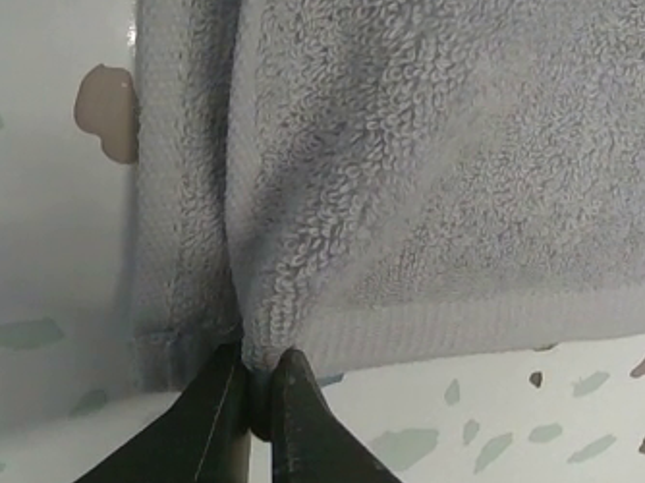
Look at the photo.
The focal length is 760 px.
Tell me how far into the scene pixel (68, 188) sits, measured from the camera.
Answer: 0.12 m
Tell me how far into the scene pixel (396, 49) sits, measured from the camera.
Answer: 0.13 m
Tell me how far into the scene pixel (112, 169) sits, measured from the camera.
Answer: 0.12 m
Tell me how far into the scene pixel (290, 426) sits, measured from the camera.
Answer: 0.10 m
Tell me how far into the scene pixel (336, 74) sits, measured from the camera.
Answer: 0.13 m
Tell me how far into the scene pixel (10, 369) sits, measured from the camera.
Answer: 0.13 m
